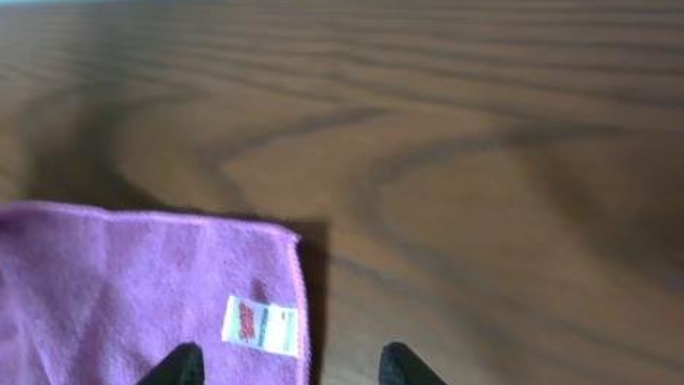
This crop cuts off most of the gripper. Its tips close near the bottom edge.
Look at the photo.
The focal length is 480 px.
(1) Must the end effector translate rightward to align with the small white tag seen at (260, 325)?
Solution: no
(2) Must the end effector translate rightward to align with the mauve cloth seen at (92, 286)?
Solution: no
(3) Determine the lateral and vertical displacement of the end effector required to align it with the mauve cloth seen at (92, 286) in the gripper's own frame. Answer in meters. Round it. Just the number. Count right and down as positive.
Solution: -0.12, 0.09
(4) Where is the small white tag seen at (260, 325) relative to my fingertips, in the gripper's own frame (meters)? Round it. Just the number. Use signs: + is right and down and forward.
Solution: -0.01, 0.07, 0.11
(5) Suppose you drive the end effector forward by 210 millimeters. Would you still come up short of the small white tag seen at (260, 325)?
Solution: no
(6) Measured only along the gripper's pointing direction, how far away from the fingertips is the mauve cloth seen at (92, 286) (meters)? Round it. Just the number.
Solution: 0.16
